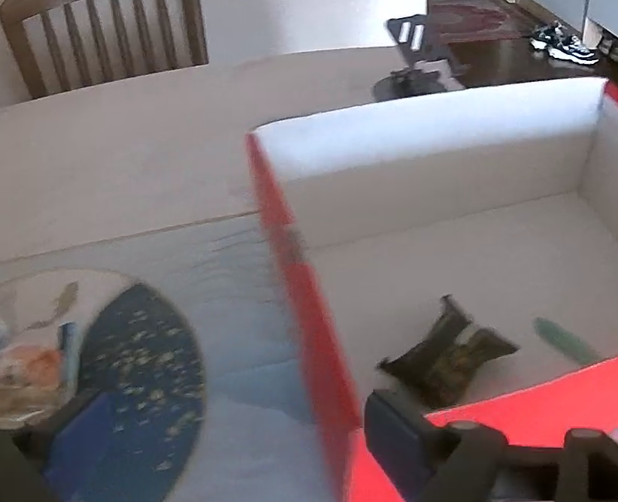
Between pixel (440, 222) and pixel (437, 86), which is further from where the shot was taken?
pixel (437, 86)

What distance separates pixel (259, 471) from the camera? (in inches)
~11.4 inches

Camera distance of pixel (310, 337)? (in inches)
~10.8 inches

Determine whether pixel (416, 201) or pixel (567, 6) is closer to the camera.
pixel (416, 201)

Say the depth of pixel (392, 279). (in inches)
~15.0 inches

